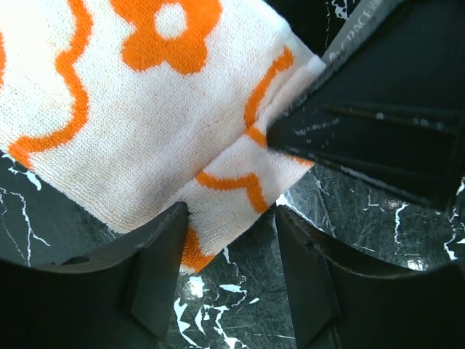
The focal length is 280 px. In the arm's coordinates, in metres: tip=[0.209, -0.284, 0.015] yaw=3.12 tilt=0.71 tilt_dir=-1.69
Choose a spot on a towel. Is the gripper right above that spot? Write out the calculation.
Towel: pixel (139, 105)
Going straight down, the gripper lands at: (229, 213)
Error right in the image ≈ -0.043 m
Error up in the image ≈ 0.054 m
Image right, in the arm's axes = (cos(yaw), sin(yaw)) = (cos(3.12), sin(3.12)) = (-1.000, 0.022)
Image up, in the arm's axes = (-sin(yaw), cos(yaw)) = (-0.022, -1.000)
Move = error right * image right + error up * image up = -0.043 * (-1.000, 0.022) + 0.054 * (-0.022, -1.000) = (0.042, -0.055) m
Target = tip + move = (0.209, -0.284) + (0.042, -0.055) = (0.251, -0.339) m
Distance to move = sqrt(0.042^2 + (-0.055)^2) = 0.069 m
Lined up (within 0.02 m)? 0.069 >= 0.02, so no
